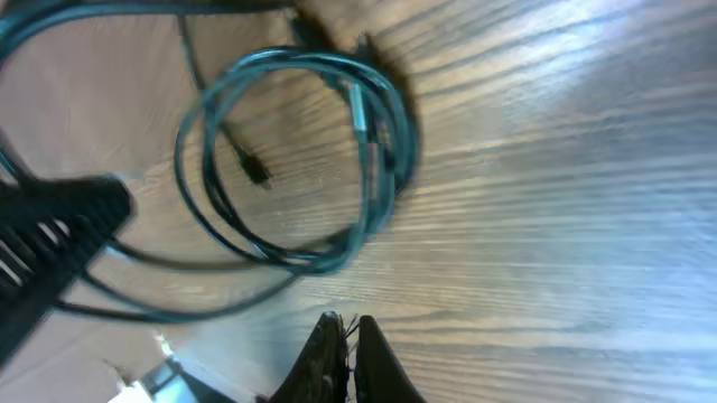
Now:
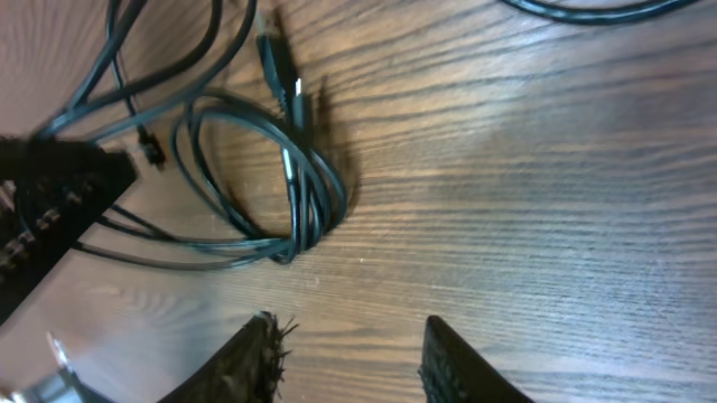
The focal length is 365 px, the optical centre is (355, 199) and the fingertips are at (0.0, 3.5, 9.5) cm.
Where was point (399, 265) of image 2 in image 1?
[473, 245]
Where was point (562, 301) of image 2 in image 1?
[672, 271]
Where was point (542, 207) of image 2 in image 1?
[638, 166]
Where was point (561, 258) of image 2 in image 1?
[666, 221]
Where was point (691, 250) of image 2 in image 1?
out of view
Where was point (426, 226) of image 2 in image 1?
[500, 201]
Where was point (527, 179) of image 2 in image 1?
[617, 136]
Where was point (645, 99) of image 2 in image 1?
out of view
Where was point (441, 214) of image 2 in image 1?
[517, 186]
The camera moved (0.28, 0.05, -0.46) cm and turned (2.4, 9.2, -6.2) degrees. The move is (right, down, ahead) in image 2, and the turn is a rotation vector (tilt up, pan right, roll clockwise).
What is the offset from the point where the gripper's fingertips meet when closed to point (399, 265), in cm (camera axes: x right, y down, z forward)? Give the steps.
Same point in image 1: (473, 245)
Lens distortion: small
With the camera's turn undone = (473, 245) rotated by (-2.4, -9.2, 6.2) degrees = (405, 268)
Shift in x = 405 - 399 = 6 px, too small to triangulate
Estimated depth ≈ 19.2 cm
Right of the camera = (x - centre x) · depth / focal length = (399 - 355) · 19.2 / 365 = 2.3 cm
Down from the camera = (y - centre y) · depth / focal length = (265 - 199) · 19.2 / 365 = 3.5 cm
From the fingertips = (right, down, depth) - fingertips = (2.3, 3.5, 19.2) - (0.0, 3.5, 9.5) = (2.3, 0.0, 9.7) cm
Between the fingers? no
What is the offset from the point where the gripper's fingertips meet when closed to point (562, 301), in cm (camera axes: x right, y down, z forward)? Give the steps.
Same point in image 1: (672, 271)
Lens distortion: small
With the camera's turn undone = (672, 271) rotated by (-2.4, -9.2, 6.2) degrees = (575, 306)
Shift in x = 575 - 562 = 13 px
Pixels from centre = 575 - 355 = 220 px
Depth = (focal length · move right - pixels from centre · move ahead) / shift = (365 · 0.28 - 220 · (-0.46)) / 13 = (102.2 - (-101.2)) / 13 = 203.4 / 13 = 15.6 cm
Right of the camera ≈ 9.0 cm
Down from the camera ≈ 4.4 cm
From the fingertips = (right, down, depth) - fingertips = (9.0, 4.4, 15.6) - (0.0, 3.5, 9.5) = (9.0, 0.9, 6.1) cm
Between the fingers? no
